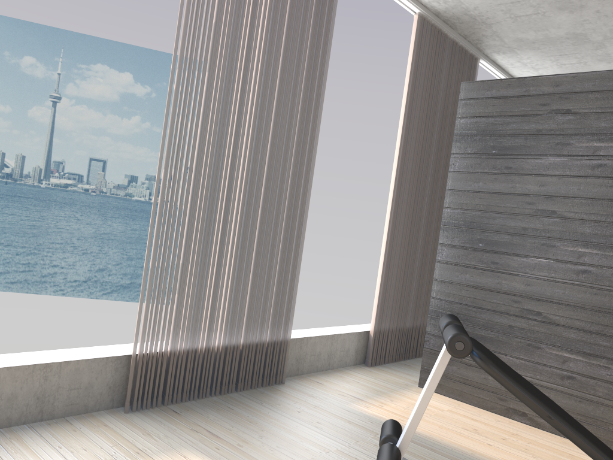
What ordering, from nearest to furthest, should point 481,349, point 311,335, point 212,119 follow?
point 481,349 → point 212,119 → point 311,335

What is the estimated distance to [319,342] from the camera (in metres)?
3.71

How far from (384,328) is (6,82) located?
1210 inches

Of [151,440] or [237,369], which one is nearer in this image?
[151,440]

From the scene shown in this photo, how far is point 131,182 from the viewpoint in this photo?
30.7 meters

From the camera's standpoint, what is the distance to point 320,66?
3.29 metres

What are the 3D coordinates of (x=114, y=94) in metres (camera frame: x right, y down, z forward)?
(-10.94, -7.67, 30.17)

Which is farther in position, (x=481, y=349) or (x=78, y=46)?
(x=78, y=46)

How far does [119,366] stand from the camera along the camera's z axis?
8.45 ft

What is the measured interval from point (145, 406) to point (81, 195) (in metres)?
29.9

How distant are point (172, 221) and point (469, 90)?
2.25 metres

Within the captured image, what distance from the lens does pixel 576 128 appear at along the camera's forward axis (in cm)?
316

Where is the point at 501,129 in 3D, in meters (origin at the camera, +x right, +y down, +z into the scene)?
(1.27, -0.66, 3.47)

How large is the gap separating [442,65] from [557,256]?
6.47ft

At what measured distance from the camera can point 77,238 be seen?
30.0m

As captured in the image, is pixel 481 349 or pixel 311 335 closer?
pixel 481 349

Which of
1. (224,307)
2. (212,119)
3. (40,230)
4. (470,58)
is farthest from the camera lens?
(40,230)

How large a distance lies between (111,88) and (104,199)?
6.26m

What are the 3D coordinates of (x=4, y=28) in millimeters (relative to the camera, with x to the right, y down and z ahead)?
(-16113, -10747, 28323)

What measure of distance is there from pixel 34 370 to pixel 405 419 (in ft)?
6.34

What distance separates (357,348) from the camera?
4.05 meters

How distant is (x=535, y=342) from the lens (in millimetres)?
3216

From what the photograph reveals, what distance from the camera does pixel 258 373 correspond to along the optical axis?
321 centimetres
